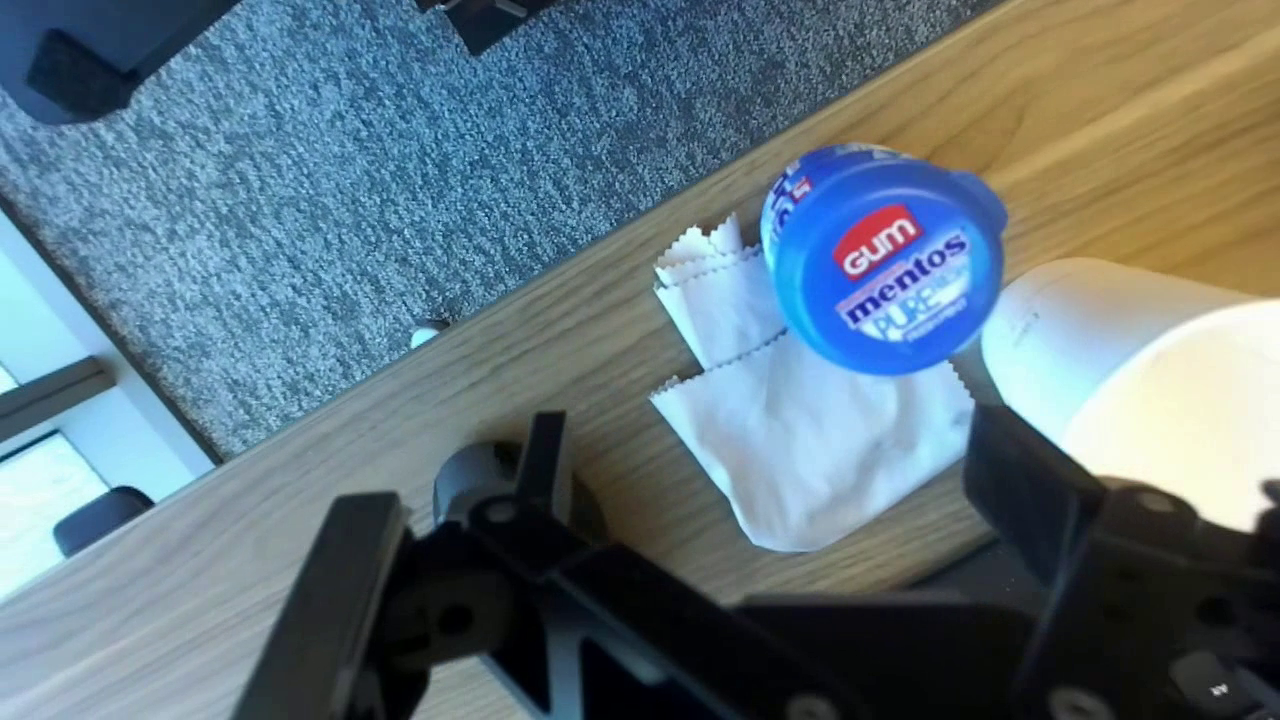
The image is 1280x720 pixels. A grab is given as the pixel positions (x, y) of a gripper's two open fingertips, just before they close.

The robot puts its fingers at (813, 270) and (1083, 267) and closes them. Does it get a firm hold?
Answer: No

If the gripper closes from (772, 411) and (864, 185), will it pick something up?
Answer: No

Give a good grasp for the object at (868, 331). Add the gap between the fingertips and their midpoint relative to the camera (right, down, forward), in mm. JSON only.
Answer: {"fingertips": [[759, 335], [1007, 149]], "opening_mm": 81, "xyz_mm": [66, -31, 205]}

